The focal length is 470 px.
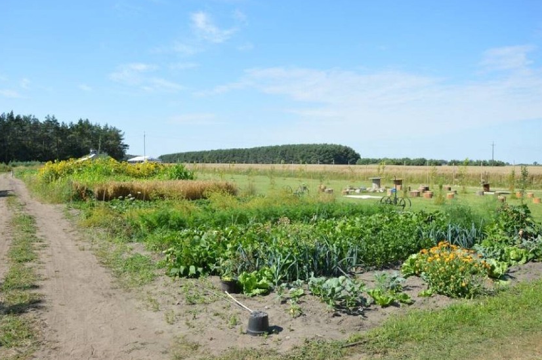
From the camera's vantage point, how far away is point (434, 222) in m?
8.44

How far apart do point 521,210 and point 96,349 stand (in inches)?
298

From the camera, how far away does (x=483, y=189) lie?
84.8 ft

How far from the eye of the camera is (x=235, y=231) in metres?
7.43

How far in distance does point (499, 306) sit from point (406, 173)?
117ft

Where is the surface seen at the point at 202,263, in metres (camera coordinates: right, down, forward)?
(-0.97, 1.19, 6.61)

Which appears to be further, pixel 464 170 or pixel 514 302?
pixel 464 170

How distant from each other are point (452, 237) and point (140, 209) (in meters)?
7.73

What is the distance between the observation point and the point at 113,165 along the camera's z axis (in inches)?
901

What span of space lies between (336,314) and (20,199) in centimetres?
1717

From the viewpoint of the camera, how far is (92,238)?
380 inches

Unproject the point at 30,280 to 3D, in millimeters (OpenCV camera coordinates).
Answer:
(-3216, 1352, 6265)

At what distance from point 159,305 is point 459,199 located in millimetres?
17780

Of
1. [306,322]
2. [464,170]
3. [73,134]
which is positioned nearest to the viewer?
[306,322]

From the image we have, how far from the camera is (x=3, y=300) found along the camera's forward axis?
5354 mm

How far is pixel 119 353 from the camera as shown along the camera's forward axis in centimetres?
403

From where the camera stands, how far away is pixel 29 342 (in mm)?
4212

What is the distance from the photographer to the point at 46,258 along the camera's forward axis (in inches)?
304

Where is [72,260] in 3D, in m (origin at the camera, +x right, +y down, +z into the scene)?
(-3.27, 1.32, 7.71)

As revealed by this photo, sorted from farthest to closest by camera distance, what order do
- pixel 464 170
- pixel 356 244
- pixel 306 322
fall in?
pixel 464 170, pixel 356 244, pixel 306 322

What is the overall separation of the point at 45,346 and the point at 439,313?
3898mm

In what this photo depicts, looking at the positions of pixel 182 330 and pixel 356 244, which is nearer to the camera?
pixel 182 330

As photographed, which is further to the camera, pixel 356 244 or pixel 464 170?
pixel 464 170
